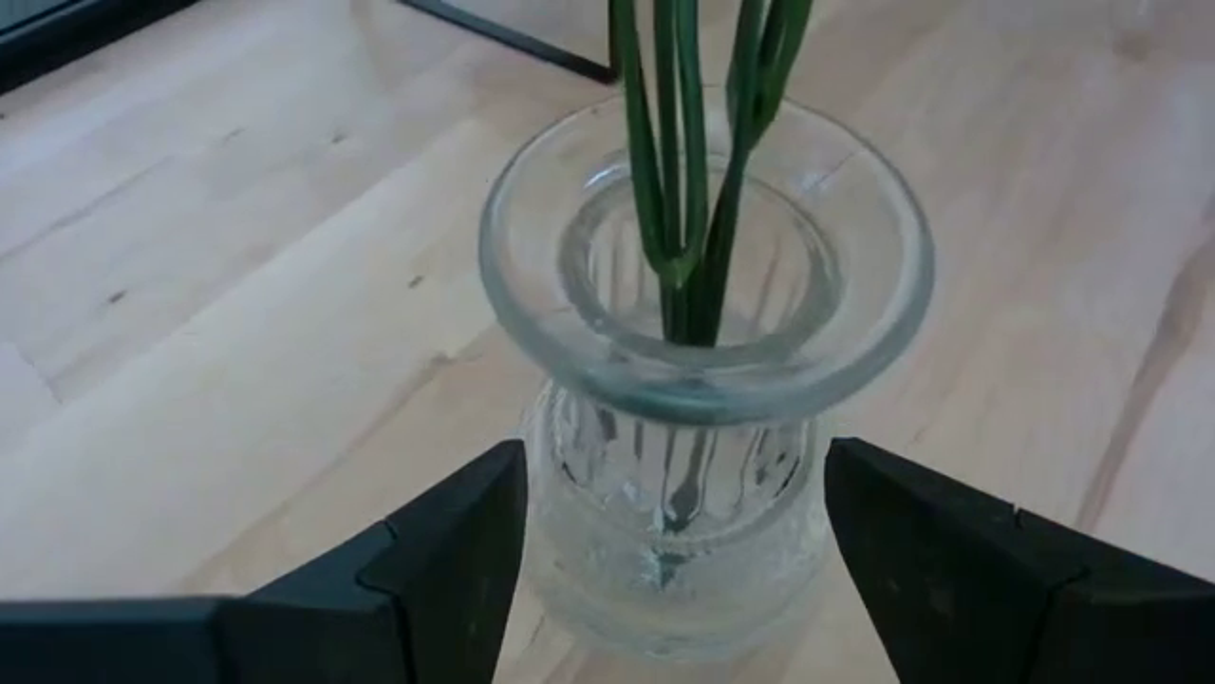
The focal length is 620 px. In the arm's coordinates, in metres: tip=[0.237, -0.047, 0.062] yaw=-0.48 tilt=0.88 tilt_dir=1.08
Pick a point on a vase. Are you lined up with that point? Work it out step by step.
Vase: pixel (672, 515)
Going straight down, the gripper lands at: (647, 553)
Offset right in the picture ≈ 0.007 m
Offset up in the picture ≈ 0.010 m
Picture right, in the arm's axes = (cos(yaw), sin(yaw)) = (cos(-0.48), sin(-0.48)) = (0.887, -0.462)
Picture up, in the arm's axes = (-sin(yaw), cos(yaw)) = (0.462, 0.887)
Move = offset right · picture right + offset up · picture up = 0.007 · (0.887, -0.462) + 0.010 · (0.462, 0.887) = (0.011, 0.006) m
Goal = tip + move = (0.237, -0.047) + (0.011, 0.006) = (0.248, -0.041) m
Distance to move = √(0.011² + 0.006²) = 0.013 m
Lined up (within 0.02 m)? 0.013 < 0.02, so yes
